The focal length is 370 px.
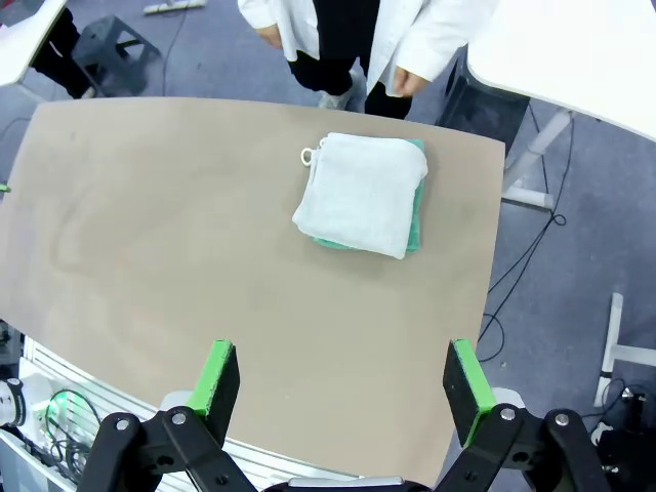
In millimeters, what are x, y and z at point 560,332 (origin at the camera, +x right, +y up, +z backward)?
(965, -325, -1331)

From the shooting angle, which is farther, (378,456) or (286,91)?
(286,91)

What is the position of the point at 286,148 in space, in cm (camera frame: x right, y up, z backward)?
(-7.6, 18.8, -63.7)

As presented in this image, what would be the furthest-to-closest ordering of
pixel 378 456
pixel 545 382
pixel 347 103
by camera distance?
pixel 347 103
pixel 545 382
pixel 378 456

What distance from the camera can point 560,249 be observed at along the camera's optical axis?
1379 millimetres

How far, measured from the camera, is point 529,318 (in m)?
1.360

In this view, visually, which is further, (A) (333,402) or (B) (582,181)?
(B) (582,181)

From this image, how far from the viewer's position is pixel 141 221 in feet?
2.146

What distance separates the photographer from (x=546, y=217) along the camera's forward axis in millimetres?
1406

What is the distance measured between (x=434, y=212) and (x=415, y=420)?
33.4 cm

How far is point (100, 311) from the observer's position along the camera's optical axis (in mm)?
640

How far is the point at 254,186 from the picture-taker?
63.3cm

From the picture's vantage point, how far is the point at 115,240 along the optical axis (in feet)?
2.159

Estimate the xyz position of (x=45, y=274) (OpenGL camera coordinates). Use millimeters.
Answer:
(-649, -44, -676)

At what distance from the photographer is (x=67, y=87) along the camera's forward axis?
5.474 ft

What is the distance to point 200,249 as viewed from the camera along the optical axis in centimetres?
62.8

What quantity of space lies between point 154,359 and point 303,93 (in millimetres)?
1409

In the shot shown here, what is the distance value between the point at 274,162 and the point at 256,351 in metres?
0.323

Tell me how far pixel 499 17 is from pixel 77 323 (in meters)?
1.108

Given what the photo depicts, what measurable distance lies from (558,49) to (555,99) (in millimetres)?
143

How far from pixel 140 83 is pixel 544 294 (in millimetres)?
2313

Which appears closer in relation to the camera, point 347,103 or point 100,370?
point 100,370

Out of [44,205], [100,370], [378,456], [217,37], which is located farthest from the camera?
[217,37]
